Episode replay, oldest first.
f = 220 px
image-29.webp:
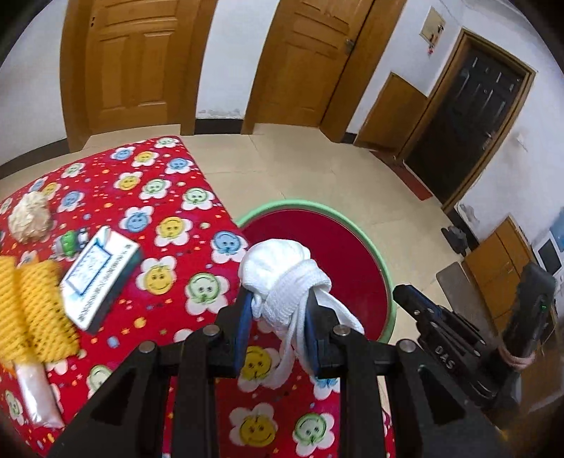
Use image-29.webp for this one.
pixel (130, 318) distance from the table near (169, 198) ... 14 cm.
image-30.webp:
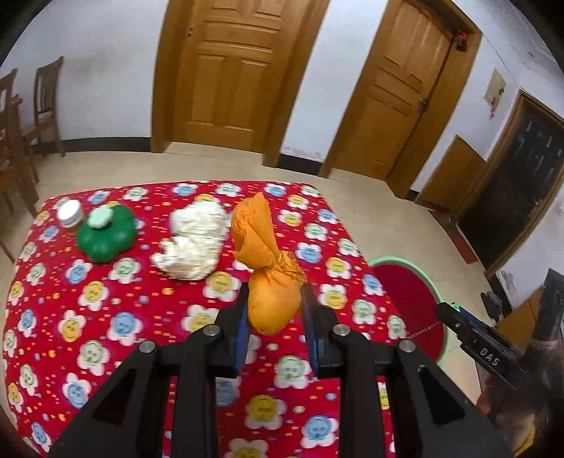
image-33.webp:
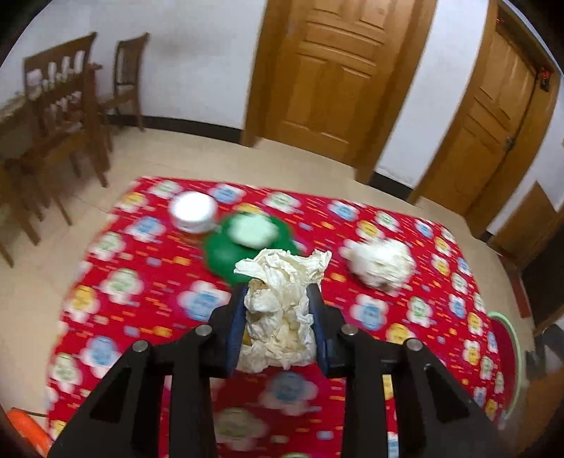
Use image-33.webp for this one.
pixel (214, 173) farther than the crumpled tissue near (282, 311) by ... 115 cm.
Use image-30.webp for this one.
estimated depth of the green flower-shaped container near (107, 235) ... 21 cm.
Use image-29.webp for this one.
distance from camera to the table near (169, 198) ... 22 cm.
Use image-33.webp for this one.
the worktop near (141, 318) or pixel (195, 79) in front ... The worktop near (141, 318).
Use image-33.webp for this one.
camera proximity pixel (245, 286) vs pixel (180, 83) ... Pixel (245, 286).
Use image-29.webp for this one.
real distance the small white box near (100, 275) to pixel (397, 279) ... 119 cm.
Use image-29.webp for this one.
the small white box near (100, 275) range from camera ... 13 cm.
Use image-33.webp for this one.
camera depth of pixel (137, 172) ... 113 cm.
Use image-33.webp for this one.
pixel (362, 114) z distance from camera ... 133 cm.
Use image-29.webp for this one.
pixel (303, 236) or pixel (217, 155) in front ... Pixel (303, 236).
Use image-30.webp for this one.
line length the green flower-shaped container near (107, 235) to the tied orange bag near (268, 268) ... 23 cm.
